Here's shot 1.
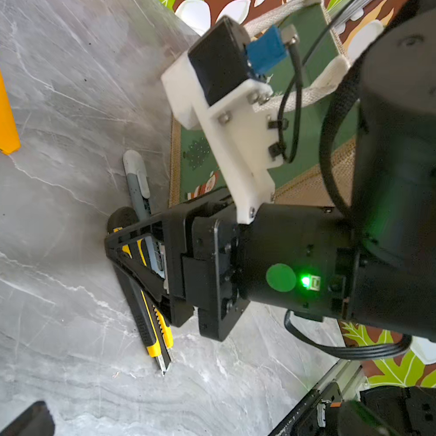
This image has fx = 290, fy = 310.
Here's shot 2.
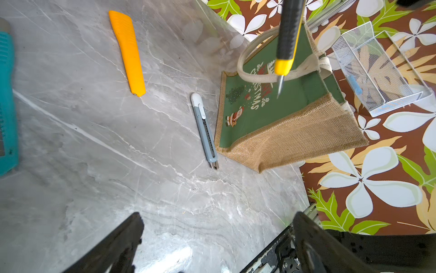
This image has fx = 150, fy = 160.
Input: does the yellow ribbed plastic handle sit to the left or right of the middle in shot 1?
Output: left
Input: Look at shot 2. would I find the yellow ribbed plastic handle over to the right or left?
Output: left
